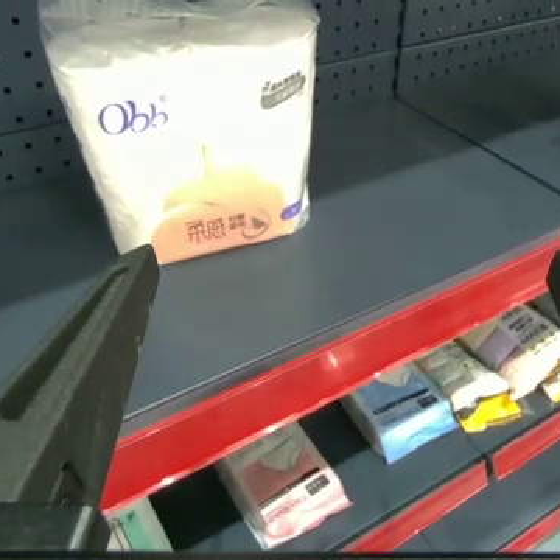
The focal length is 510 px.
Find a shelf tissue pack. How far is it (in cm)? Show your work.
Position in the image: (185, 72)
Opposite edges: (75, 132), (310, 132)
Size in pixels = 310 - 75 = 235 px
True size ≈ 15.7 cm
Depth = focal length × true size / size in pixels = 510 × 15.7 / 235 = 34.1 cm
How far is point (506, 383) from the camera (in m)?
0.78
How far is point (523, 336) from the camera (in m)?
0.80
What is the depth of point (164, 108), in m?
0.32
